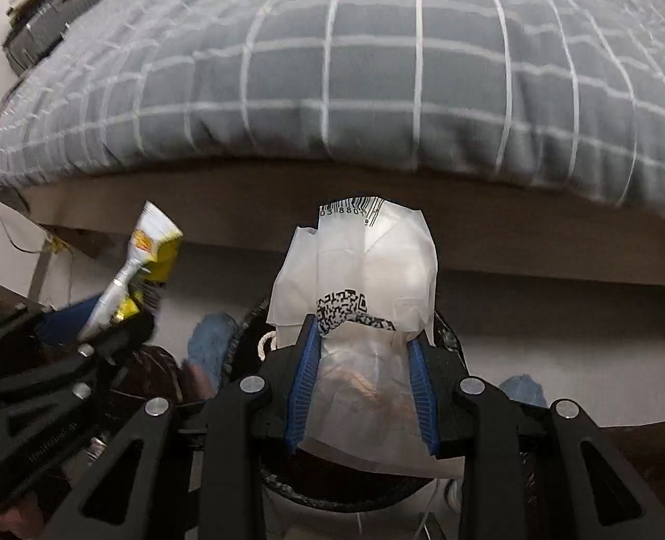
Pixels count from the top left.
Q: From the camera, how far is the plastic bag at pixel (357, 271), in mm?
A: Approx. 110 mm.
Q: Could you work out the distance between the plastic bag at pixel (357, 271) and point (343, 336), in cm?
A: Approx. 2.3 cm.
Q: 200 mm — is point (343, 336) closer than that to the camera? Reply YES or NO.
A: YES.
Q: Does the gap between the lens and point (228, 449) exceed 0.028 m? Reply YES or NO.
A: YES.
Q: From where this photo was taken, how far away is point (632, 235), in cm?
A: Approx. 20.1 cm.
